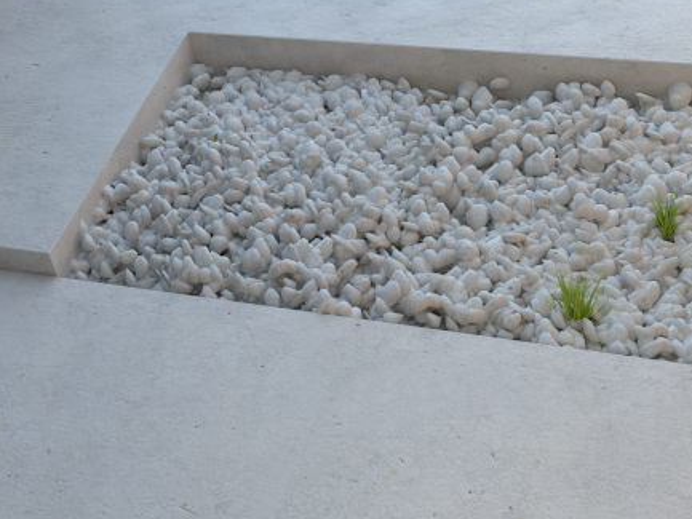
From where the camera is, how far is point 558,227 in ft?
8.47

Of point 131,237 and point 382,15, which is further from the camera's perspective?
point 382,15

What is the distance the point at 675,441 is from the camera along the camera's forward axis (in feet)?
7.15

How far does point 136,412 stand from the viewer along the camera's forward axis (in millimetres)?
2358

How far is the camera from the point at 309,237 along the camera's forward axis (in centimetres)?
265

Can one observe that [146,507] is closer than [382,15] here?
Yes

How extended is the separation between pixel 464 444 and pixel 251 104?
1.04m

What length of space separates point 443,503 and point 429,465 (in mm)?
77

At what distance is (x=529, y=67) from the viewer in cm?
286

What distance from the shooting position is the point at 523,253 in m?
2.56

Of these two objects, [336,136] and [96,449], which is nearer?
[96,449]

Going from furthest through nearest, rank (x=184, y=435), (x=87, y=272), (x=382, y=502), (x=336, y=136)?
(x=336, y=136), (x=87, y=272), (x=184, y=435), (x=382, y=502)

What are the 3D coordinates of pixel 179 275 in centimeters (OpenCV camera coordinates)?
(-31, 3, 259)

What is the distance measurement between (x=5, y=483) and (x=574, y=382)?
942 millimetres

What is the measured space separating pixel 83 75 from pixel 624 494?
1504 mm

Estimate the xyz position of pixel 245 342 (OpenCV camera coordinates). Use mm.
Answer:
(-176, 145, 2446)

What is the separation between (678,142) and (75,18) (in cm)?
135

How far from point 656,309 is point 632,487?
0.41m

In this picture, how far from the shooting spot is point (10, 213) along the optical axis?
8.84 feet

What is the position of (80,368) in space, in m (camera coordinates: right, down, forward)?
(-0.47, 0.19, 2.45)

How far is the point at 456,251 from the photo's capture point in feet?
8.41

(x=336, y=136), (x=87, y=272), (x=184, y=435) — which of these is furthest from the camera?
(x=336, y=136)

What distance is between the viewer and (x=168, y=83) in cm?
300
